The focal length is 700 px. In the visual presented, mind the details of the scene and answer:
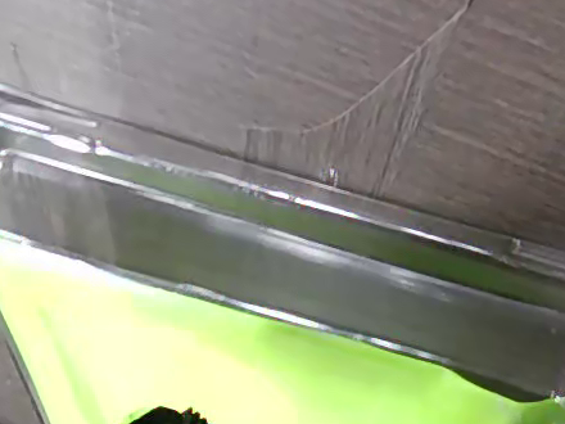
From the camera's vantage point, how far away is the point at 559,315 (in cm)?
12.8

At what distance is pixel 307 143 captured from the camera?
0.136 meters

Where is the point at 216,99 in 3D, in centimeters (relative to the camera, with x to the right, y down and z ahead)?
(-1.1, -2.0, 13.7)

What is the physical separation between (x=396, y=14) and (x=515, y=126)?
26 mm

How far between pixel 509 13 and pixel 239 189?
64 millimetres

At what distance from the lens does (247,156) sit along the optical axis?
0.143 metres

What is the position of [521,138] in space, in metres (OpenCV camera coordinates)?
(0.041, -0.013, 0.117)

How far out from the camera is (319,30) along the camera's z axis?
120 millimetres

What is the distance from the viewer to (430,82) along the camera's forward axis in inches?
4.65

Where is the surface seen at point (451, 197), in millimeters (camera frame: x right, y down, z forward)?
(32, -3, 130)

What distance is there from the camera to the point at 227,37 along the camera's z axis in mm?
127

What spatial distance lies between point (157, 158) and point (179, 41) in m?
0.028

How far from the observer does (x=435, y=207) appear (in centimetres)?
13.2

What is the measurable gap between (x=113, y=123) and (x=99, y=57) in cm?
1.4

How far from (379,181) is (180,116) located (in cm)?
4.0

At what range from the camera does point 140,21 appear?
0.132 meters

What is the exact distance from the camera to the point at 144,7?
13.0cm
